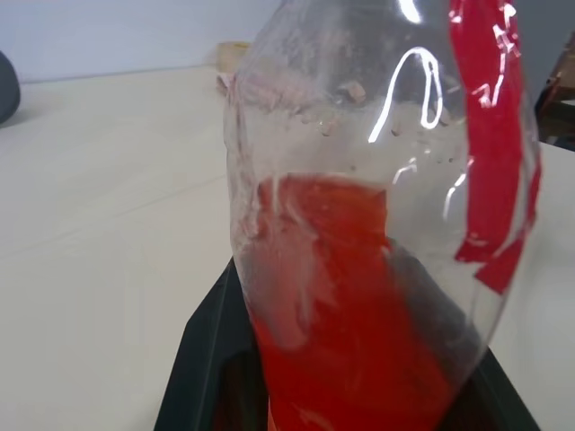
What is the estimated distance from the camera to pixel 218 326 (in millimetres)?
63

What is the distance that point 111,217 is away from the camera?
288 mm

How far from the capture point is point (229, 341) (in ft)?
0.198

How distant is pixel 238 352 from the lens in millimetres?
59

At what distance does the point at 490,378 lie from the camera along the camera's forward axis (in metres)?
0.063

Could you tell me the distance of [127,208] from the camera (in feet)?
0.984
